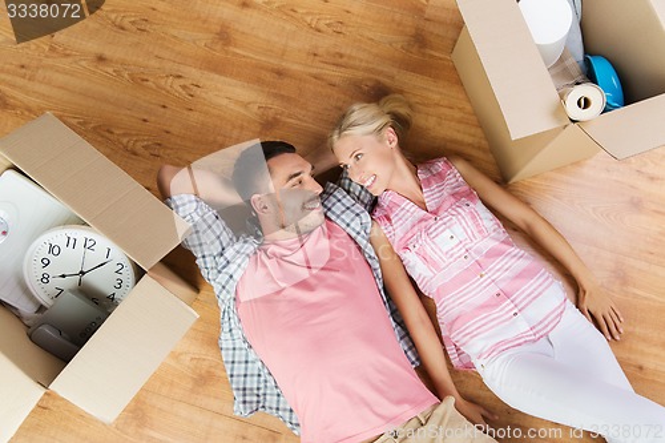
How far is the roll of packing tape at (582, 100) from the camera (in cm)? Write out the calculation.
Opposite edges: (561, 102), (606, 102)
Real span ≈ 7.9 cm
Apparent span = 606 - 561 = 45 px
Focal length ≈ 560 px
Depth = focal length × real span / apparent span = 560 × 7.9 / 45 = 98.3 cm
